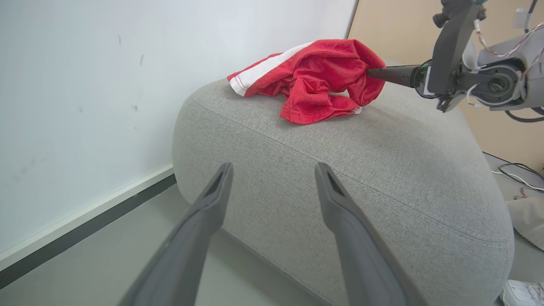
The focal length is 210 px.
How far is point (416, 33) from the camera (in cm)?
98.6
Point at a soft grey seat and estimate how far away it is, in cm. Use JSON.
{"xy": [401, 151], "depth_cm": 27.8}
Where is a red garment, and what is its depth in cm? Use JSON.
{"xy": [320, 68], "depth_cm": 30.8}
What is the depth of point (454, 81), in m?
0.226
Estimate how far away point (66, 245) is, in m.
0.397
